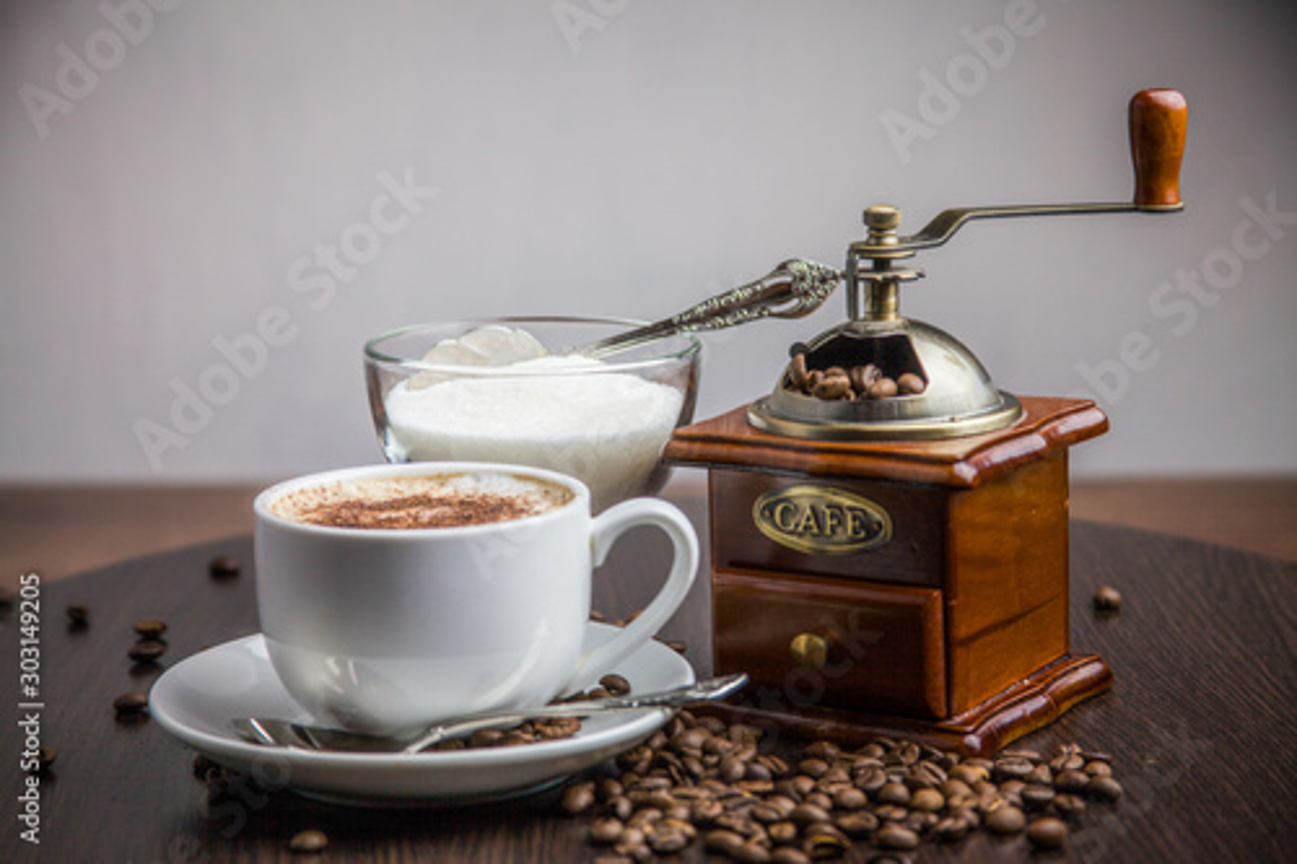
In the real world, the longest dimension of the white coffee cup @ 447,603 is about 11.6 centimeters.
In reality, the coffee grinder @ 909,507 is 12.0 centimeters wide.
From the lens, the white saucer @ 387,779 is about 60.5 centimeters away.
